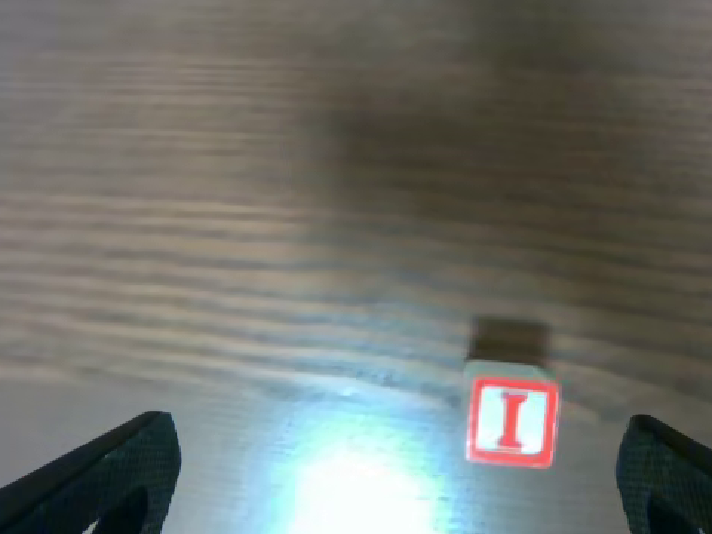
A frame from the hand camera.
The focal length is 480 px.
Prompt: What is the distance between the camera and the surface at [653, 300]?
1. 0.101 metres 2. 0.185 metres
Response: 2

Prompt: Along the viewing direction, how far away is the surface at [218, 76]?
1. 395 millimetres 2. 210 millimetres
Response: 2

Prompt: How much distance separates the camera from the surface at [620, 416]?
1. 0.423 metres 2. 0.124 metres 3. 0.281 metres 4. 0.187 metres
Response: 4

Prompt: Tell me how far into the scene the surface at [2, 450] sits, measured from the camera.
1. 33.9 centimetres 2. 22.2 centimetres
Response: 2

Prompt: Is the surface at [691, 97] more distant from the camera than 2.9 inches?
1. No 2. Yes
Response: 2

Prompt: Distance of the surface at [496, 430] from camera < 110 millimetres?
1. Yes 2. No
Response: 2

